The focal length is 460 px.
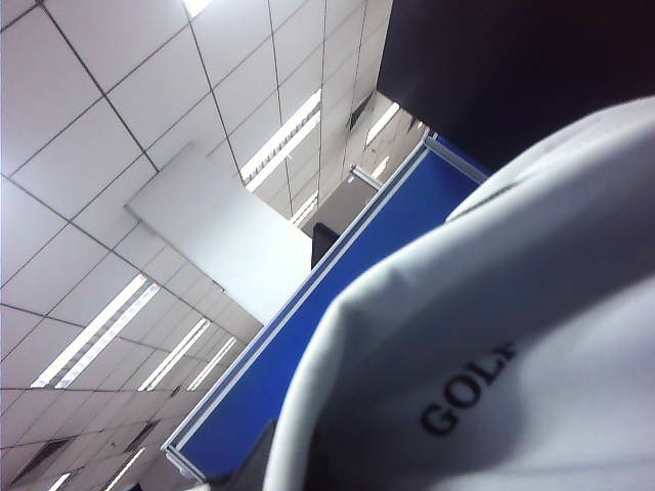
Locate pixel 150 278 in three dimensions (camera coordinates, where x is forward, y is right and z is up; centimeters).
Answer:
(253.3, -99.0, -18.8)

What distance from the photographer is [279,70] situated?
242.6 cm

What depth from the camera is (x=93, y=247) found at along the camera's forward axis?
6.826 ft

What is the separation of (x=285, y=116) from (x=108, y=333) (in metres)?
1.55

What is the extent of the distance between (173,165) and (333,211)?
0.79m

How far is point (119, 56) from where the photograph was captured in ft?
5.39

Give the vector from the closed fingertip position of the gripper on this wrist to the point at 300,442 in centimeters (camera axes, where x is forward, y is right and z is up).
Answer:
(-1.7, 0.3, 0.4)

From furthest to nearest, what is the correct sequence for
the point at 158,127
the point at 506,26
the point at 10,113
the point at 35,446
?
the point at 35,446, the point at 158,127, the point at 10,113, the point at 506,26

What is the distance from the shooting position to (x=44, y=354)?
223.8 centimetres

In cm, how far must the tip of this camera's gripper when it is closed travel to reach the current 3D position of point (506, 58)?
37.0

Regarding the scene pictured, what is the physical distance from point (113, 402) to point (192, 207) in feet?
5.43

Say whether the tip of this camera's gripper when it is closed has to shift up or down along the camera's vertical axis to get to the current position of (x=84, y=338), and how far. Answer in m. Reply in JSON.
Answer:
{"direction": "down", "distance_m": 0.444}

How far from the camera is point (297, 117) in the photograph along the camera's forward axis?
9.103ft

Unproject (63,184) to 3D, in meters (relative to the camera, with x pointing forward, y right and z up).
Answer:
(1.773, -1.021, 0.225)

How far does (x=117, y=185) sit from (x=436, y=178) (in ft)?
5.61

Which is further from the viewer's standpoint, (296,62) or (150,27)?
(296,62)

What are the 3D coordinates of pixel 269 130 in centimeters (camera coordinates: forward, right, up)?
(268.3, -36.7, 65.5)

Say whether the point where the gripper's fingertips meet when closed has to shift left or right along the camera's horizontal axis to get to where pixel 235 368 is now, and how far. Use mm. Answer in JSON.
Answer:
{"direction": "left", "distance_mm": 111}

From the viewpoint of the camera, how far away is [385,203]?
2.135 feet

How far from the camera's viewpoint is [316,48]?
256.6 cm

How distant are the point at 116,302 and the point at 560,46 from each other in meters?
2.50

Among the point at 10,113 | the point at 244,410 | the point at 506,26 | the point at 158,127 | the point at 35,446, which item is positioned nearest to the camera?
the point at 506,26

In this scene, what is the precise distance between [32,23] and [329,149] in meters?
2.19

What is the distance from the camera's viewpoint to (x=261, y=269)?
6.787 feet

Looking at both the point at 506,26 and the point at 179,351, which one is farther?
the point at 179,351

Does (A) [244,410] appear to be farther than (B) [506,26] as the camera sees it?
Yes

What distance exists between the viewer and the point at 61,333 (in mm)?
2255
